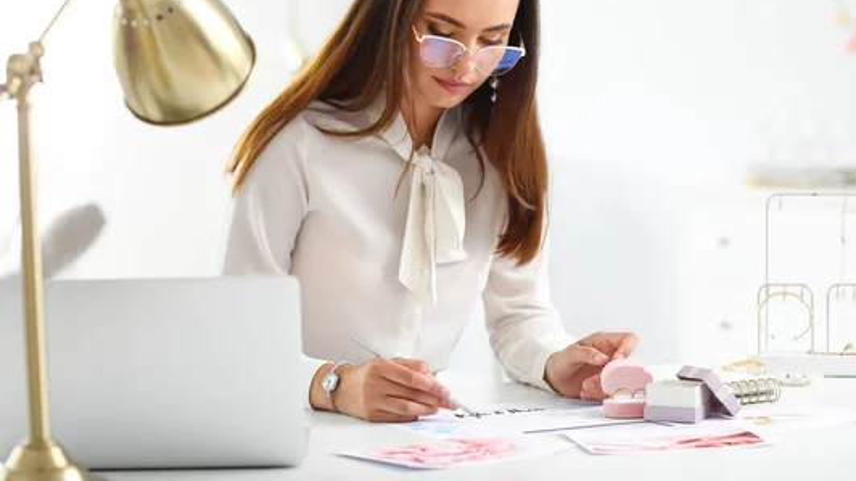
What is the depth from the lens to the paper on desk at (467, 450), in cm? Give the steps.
Edge pixels: (348, 458), (559, 439)
Actual span across the line of sight ≈ 22.3 cm
Span in the image = √((559 − 348)² + (458 − 439)²) = 212 px
Focal length ≈ 2270 px
Depth = focal length × actual span / span in the image = 2270 × 22.3 / 212 = 238.8 cm
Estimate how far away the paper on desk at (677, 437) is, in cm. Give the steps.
Edge pixels: (571, 441), (756, 431)
Actual span across the line of sight ≈ 20.0 cm
Span in the image = √((756 − 571)² + (441 − 431)²) = 185 px
Depth = focal length × actual span / span in the image = 2270 × 20.0 / 185 = 245.4 cm
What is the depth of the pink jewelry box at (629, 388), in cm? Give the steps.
Edge pixels: (626, 358), (626, 419)
Actual span across the line of sight ≈ 7.1 cm
Span in the image = 419 − 358 = 61 px
Depth = focal length × actual span / span in the image = 2270 × 7.1 / 61 = 264.2 cm
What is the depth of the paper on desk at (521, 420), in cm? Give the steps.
Edge pixels: (414, 431), (640, 419)
Actual span across the line of sight ≈ 25.6 cm
Span in the image = √((640 − 414)² + (431 − 419)²) = 226 px
Depth = focal length × actual span / span in the image = 2270 × 25.6 / 226 = 257.1 cm
